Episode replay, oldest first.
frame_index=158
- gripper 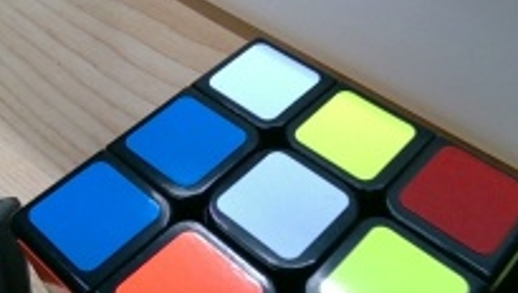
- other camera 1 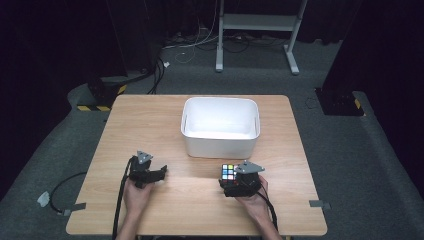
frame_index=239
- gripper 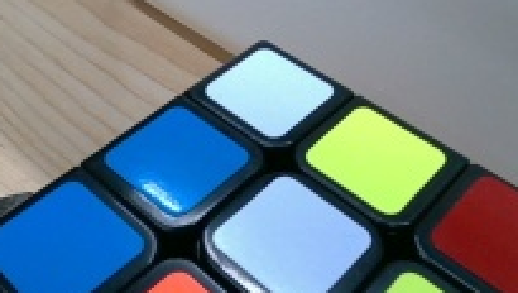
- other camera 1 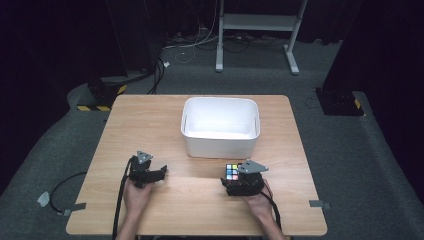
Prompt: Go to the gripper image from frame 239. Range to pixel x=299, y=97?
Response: The camera is 8.9 cm from pixel x=299, y=97.

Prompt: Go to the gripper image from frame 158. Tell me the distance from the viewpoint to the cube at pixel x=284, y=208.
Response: Estimated at 7.0 cm.

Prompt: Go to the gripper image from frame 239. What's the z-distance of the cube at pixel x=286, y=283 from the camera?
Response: The depth is 6.8 cm.

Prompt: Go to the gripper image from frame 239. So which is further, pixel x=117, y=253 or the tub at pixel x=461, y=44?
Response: The tub at pixel x=461, y=44, it's more distant.

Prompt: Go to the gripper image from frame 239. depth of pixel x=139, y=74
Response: 20.2 cm or so.

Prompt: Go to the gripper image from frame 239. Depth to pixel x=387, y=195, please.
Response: 7.8 cm from the camera.

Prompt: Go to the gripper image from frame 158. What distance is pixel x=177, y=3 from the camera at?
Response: It's about 20.3 cm away.

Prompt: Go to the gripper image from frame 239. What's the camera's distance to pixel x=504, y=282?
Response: I'd say 7.0 cm.

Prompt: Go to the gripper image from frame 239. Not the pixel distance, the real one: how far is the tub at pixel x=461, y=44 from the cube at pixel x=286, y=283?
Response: roughly 8.3 cm

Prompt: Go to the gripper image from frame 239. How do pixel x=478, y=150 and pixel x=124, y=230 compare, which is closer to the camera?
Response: Pixel x=124, y=230 sits closer.

